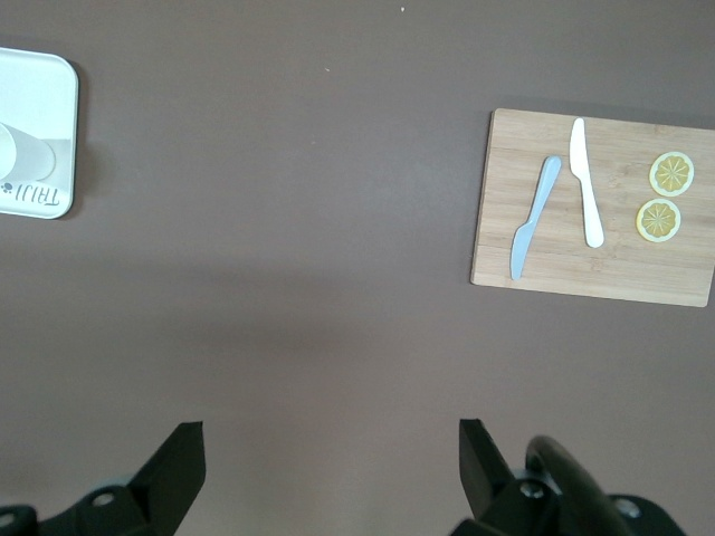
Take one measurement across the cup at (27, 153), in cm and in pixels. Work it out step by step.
True span ≈ 6.4 cm
Opposite edges: (27, 134), (27, 181)
Apparent span = 181 - 134 = 47 px
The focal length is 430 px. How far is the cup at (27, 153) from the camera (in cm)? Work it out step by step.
Depth = focal length · true span / apparent span = 430 · 6.4 / 47 = 58.6 cm
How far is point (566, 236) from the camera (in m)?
0.590
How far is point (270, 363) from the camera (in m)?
0.630
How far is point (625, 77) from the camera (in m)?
0.576
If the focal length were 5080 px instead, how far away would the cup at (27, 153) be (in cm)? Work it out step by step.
Depth = focal length · true span / apparent span = 5080 · 6.4 / 47 = 691.7 cm
